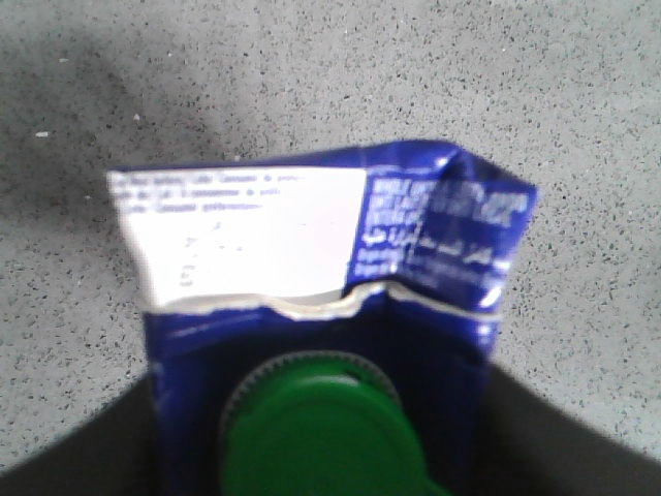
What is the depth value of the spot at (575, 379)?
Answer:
28.5cm from the camera.
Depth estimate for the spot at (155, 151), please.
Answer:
28.5cm from the camera.
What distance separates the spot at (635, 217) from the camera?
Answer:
Roughly 30.3cm from the viewpoint.
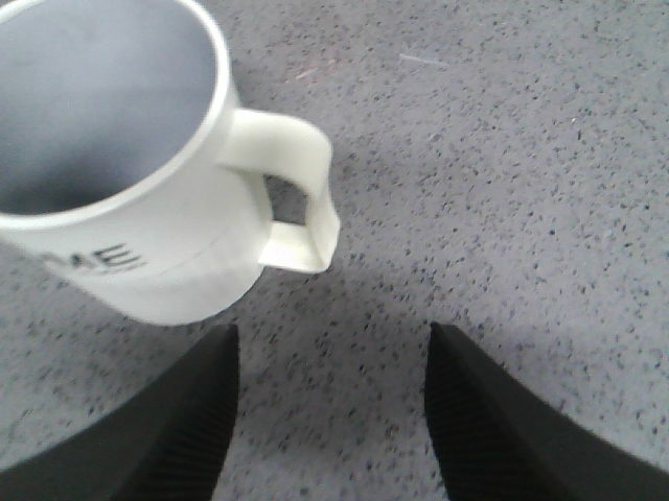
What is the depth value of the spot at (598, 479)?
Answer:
6.1cm from the camera.
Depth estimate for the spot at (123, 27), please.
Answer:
16.2cm from the camera.
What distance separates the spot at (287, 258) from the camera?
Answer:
Roughly 20.0cm from the viewpoint.
